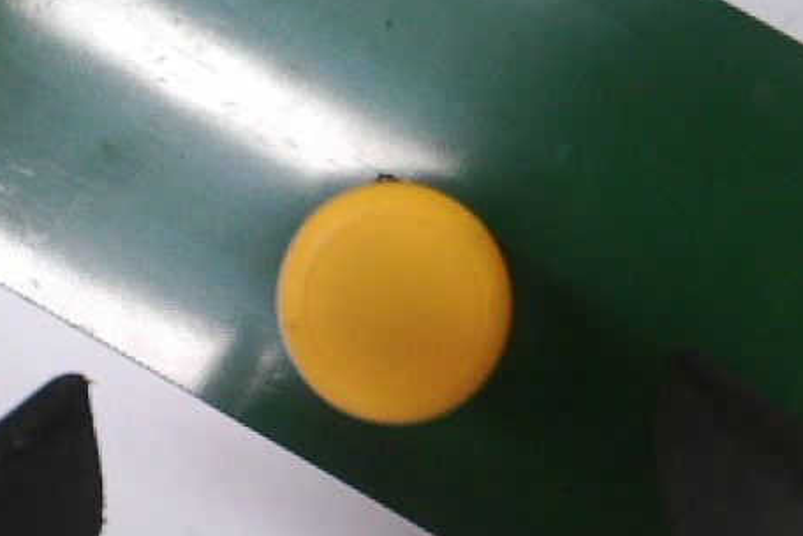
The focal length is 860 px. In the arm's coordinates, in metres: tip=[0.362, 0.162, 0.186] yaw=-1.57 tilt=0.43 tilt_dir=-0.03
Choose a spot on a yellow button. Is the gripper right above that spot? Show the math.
Yellow button: at (393, 286)
Going straight down, the gripper lands at: (388, 394)
Offset right in the picture ≈ 0.001 m
Offset up in the picture ≈ 0.018 m
Picture right, in the arm's axes = (cos(yaw), sin(yaw)) = (cos(-1.57), sin(-1.57)) = (0.001, -1.000)
Picture up, in the arm's axes = (-sin(yaw), cos(yaw)) = (1.000, 0.001)
Move = offset right × picture right + offset up × picture up = 0.001 × (0.001, -1.000) + 0.018 × (1.000, 0.001) = (0.018, -0.001) m
New position = tip + move = (0.362, 0.162) + (0.018, -0.001) = (0.380, 0.161) m
Distance to move = √(0.018² + (-0.001)²) = 0.018 m
Lined up (within 0.02 m)? 0.018 < 0.02, so yes
